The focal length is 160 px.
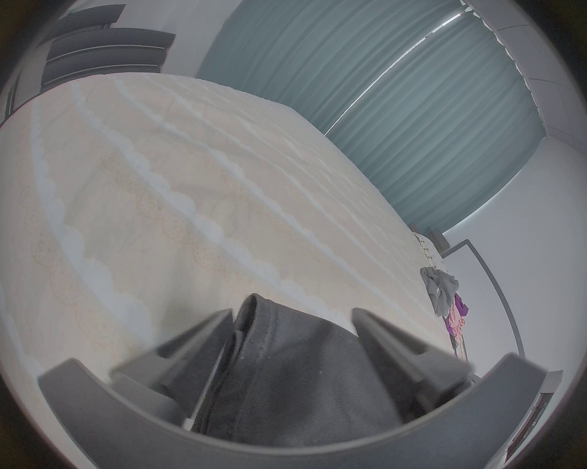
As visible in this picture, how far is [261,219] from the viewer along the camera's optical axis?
0.511 feet

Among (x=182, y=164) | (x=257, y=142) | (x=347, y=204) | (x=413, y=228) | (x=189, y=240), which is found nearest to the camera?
(x=189, y=240)

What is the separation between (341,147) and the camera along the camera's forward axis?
4.350 feet

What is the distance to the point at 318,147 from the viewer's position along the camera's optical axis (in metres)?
0.558

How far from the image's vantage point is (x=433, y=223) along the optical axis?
1.480m

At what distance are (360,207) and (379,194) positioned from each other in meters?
0.741

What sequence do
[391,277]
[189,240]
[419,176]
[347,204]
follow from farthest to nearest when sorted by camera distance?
1. [419,176]
2. [347,204]
3. [391,277]
4. [189,240]

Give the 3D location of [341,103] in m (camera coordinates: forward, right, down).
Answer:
(1.106, 0.419, -1.136)

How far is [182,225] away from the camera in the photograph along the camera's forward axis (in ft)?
0.328

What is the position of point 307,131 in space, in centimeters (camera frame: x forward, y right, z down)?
(67.4, 6.9, -49.2)

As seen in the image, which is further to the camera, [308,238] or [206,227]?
[308,238]

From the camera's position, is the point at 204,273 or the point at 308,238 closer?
the point at 204,273

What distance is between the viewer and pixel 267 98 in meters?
1.229

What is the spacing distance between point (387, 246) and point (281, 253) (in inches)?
14.24

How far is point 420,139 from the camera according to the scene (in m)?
1.047

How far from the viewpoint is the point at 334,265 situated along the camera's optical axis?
0.626ft

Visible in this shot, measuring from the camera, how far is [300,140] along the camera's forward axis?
44.3 centimetres

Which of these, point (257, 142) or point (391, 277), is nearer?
point (257, 142)

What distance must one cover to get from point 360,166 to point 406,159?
1.476ft

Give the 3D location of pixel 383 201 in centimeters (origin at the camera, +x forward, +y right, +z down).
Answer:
(90.9, 57.2, -20.8)

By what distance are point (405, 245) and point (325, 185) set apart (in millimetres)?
543

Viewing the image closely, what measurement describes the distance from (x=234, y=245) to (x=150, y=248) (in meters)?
0.060
